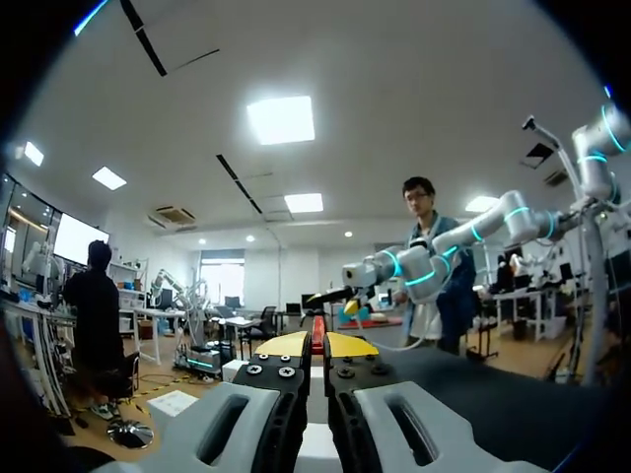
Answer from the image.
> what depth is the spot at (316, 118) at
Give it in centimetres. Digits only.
178.8
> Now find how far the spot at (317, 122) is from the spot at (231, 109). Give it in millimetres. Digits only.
871
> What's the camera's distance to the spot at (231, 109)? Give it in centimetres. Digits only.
154.2
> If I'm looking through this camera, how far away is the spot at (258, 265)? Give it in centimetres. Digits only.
528.9
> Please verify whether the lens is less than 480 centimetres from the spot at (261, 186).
yep
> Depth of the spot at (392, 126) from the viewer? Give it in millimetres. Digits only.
1862
